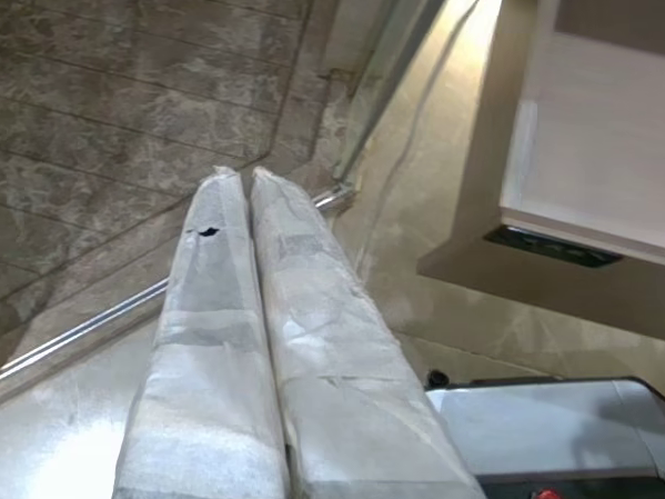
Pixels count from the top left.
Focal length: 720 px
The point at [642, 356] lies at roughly 103.2 cm from the camera.
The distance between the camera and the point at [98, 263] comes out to 91.2 cm.
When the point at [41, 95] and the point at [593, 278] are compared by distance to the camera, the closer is the point at [593, 278].
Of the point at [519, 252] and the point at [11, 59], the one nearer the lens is the point at [519, 252].
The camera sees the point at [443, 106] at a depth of 106.7 cm.
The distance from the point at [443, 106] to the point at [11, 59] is 61.8 cm.
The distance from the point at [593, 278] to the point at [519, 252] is 7.0 cm.
